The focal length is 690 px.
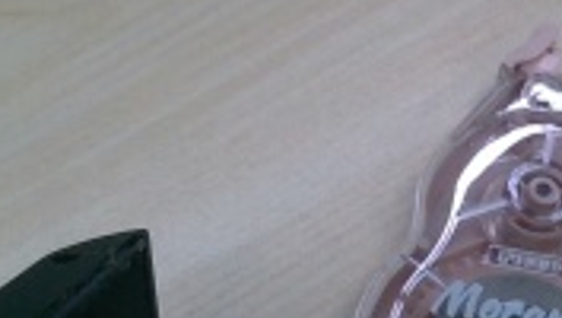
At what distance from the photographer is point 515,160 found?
0.12 m

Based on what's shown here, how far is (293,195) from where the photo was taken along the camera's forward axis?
134 mm

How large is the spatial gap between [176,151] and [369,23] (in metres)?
0.05

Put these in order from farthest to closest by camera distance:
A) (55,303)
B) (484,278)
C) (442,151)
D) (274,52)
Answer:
(274,52) → (442,151) → (484,278) → (55,303)

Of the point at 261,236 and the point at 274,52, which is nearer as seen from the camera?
the point at 261,236

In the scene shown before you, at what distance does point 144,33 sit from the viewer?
0.16m

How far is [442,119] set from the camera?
0.454 feet

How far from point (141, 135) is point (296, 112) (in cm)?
3.1

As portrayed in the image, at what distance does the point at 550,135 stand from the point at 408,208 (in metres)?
0.03

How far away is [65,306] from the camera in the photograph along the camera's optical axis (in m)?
0.07

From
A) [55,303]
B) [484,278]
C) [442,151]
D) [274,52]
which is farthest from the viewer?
[274,52]

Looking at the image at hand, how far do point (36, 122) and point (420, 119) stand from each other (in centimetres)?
7.7

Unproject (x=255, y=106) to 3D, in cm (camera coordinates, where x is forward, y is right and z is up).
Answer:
(14.7, -0.4, 1.1)

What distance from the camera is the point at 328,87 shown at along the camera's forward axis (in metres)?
0.15

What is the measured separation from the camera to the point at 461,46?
5.85 inches

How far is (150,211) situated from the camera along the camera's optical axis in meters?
0.14

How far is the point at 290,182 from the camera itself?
0.14 meters

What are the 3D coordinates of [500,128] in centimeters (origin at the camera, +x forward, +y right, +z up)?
(12.0, 3.9, 0.6)

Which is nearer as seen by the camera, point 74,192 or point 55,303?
point 55,303

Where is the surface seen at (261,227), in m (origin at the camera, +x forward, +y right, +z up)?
(0.131, -0.003, -0.013)

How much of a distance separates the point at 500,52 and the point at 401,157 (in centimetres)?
3.5

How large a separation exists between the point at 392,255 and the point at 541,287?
0.098ft
